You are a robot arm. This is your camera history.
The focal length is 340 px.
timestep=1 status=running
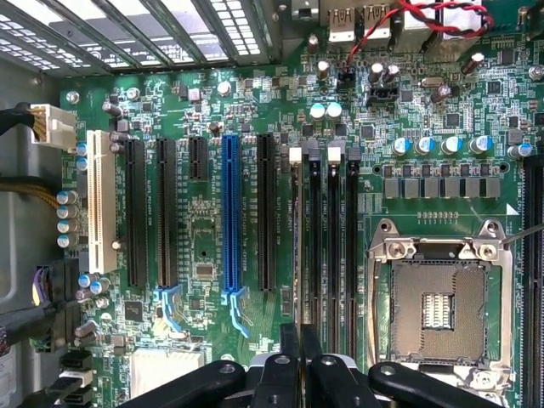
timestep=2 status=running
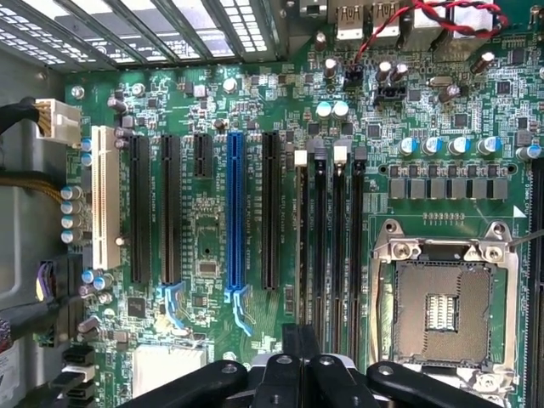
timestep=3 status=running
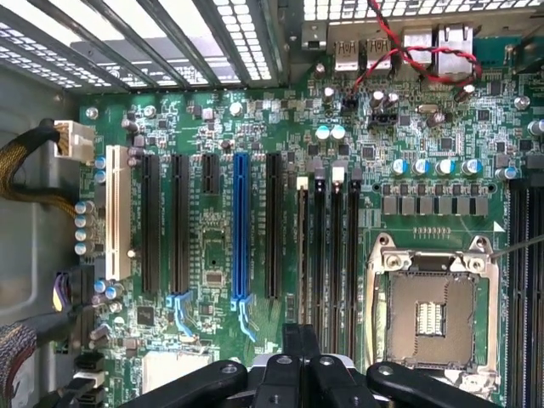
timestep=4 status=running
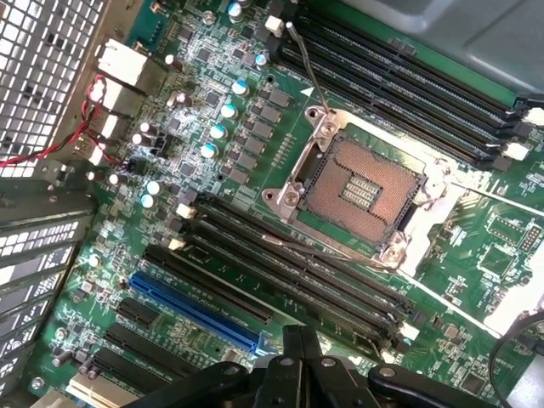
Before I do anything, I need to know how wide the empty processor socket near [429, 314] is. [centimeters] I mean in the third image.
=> That'd be about 4.8 cm.
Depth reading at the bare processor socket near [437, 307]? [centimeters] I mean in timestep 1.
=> It's 18.6 cm away.
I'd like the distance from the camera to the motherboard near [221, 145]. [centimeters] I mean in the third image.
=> That's 21.5 cm.
